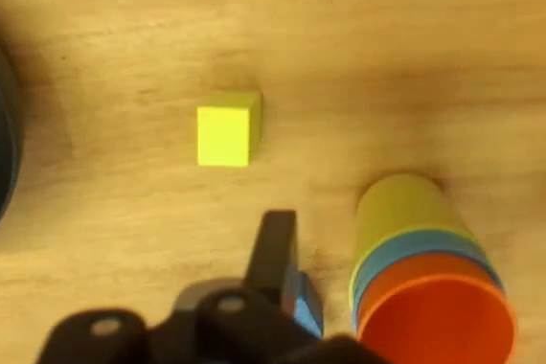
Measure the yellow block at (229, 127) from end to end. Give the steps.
True span: about 4.1 cm
Edge pixels: (229, 92), (229, 166)
Span in the image = 166 - 92 = 74 px
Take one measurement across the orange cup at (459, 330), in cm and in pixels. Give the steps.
True span: about 7.5 cm
Edge pixels: (377, 276), (506, 361)
Span in the image = sqrt((506 - 377)^2 + (361 - 276)^2) = 154 px
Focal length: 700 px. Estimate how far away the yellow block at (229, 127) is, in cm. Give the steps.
Distance from the camera = focal length * true span / span in the image = 700 * 4.1 / 74 = 38.8 cm
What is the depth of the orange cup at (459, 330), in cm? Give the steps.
Distance from the camera = focal length * true span / span in the image = 700 * 7.5 / 154 = 34.1 cm
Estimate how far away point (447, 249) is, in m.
0.332
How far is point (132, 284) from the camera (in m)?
0.452
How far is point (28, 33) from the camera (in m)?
0.382
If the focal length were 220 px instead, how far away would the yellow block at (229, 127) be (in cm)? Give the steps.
Distance from the camera = focal length * true span / span in the image = 220 * 4.1 / 74 = 12.2 cm
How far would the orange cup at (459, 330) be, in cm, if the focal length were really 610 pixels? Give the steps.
Distance from the camera = focal length * true span / span in the image = 610 * 7.5 / 154 = 29.7 cm
